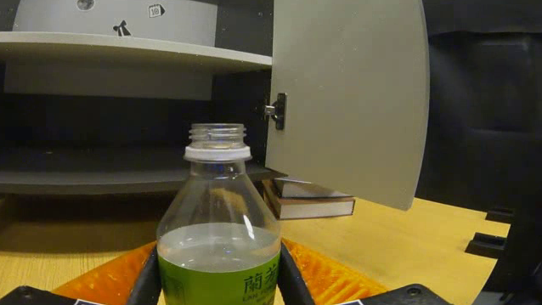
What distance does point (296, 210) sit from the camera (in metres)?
0.565

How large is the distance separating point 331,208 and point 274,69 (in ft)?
1.159

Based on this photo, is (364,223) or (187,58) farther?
(364,223)

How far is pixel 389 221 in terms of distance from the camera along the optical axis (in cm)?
56.4

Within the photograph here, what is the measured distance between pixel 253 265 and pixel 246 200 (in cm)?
3.4

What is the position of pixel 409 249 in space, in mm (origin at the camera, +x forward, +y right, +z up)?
(438, 264, -209)

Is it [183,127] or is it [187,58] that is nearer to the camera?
[187,58]

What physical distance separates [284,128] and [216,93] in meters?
0.269

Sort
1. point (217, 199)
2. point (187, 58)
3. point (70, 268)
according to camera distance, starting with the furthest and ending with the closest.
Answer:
point (187, 58) → point (70, 268) → point (217, 199)

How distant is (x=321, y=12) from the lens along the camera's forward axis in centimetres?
35.3

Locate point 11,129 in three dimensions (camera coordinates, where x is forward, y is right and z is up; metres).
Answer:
(0.392, -0.553, 0.037)

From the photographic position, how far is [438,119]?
1150mm

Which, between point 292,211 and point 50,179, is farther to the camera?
point 292,211

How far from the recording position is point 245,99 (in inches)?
20.75

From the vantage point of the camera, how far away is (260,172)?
18.01 inches

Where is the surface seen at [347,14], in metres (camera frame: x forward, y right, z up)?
(0.317, 0.110, 0.204)

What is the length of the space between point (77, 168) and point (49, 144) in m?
0.199

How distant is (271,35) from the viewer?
465 mm

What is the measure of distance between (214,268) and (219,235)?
0.056 ft

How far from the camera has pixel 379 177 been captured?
30.9cm

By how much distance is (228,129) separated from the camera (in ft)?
0.396

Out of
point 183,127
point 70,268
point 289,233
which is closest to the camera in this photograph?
point 70,268

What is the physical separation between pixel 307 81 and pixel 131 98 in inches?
16.19
